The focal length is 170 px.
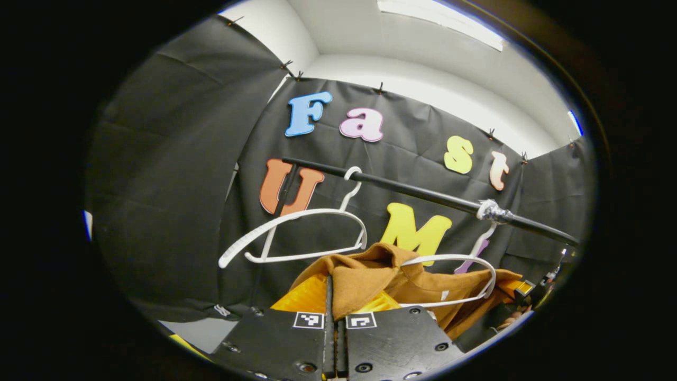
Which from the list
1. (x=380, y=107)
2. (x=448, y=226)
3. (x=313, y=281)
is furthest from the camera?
(x=380, y=107)

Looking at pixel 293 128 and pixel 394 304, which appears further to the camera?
pixel 293 128

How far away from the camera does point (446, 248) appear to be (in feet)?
1.97

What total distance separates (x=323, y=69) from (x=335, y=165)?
146.4 centimetres

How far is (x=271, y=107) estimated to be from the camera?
0.78m

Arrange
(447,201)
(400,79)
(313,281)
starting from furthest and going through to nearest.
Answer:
1. (400,79)
2. (447,201)
3. (313,281)

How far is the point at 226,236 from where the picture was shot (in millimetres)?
728

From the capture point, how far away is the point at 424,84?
116.6 centimetres

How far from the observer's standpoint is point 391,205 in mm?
649

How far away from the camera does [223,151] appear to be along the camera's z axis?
2.086 ft

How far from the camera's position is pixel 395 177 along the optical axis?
0.68 m

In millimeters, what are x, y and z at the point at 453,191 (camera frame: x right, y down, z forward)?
(516, -6, 627)

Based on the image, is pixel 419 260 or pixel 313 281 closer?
pixel 313 281

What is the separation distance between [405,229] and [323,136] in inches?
23.71

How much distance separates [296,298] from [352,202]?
1.970 feet

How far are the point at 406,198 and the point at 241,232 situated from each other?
80.2cm

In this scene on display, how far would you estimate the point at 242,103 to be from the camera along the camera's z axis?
64.2 cm

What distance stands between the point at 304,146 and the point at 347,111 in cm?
30.8

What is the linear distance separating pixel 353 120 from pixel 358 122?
3.1 cm

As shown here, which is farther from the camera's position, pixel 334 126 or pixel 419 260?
pixel 334 126

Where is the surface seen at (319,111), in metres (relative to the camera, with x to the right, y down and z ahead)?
(-0.094, -0.474, 0.769)

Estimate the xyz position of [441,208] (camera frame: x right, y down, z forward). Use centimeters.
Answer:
(44.6, 7.9, 61.9)

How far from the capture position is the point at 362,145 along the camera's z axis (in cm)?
72.6
